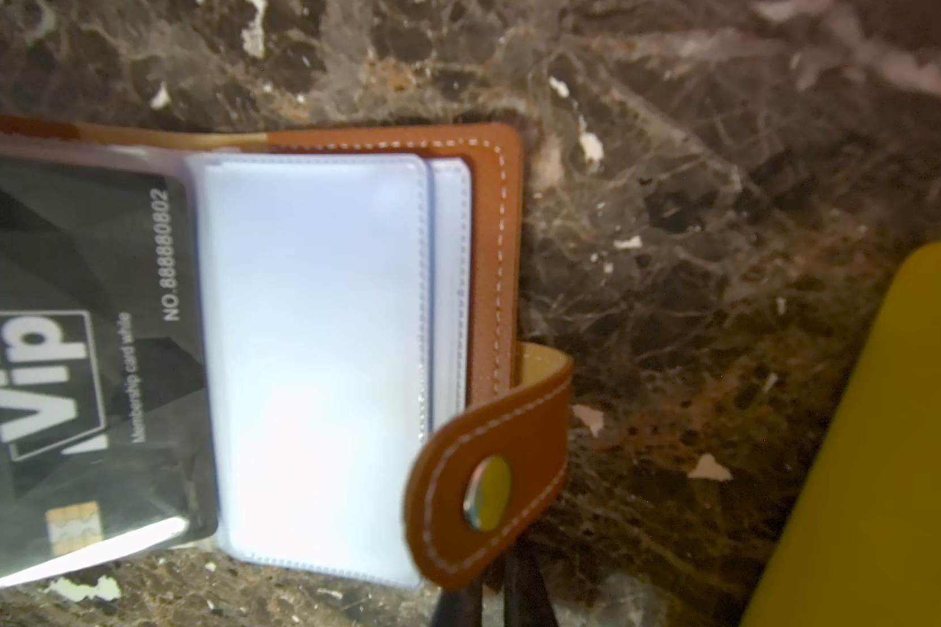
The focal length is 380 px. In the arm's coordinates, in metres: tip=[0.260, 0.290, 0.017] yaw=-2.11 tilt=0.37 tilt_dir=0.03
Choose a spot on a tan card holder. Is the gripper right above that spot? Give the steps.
Tan card holder: pixel (495, 230)
Where the gripper would land: (490, 540)
Gap right in the image ~ 0.003 m
Gap up in the image ~ 0.072 m
Image right, in the arm's axes = (cos(yaw), sin(yaw)) = (cos(-2.11), sin(-2.11)) = (-0.513, -0.858)
Image up, in the arm's axes = (-sin(yaw), cos(yaw)) = (0.858, -0.513)
Move = gap right * image right + gap up * image up = 0.003 * (-0.513, -0.858) + 0.072 * (0.858, -0.513) = (0.060, -0.040) m
Target = tip + move = (0.260, 0.290) + (0.060, -0.040) = (0.320, 0.250) m
Distance to move = sqrt(0.060**2 + (-0.040)**2) = 0.072 m
Lined up (within 0.02 m)? 0.072 >= 0.02, so no
